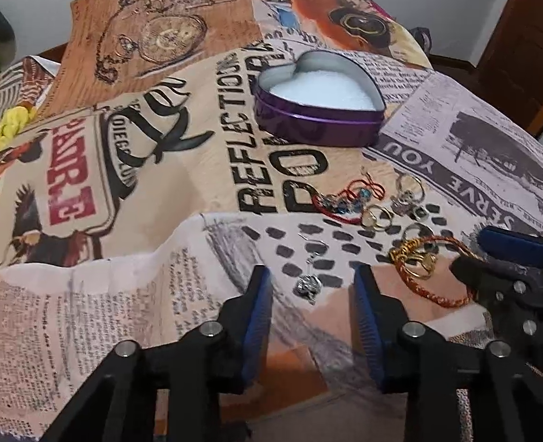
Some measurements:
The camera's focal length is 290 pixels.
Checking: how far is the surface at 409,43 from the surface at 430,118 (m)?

0.481 meters

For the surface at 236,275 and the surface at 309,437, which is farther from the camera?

The surface at 236,275

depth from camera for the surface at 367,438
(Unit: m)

0.086 meters

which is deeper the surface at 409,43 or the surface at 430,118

The surface at 409,43

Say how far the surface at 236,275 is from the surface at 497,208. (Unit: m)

0.194 meters

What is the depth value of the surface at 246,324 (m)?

0.085 meters

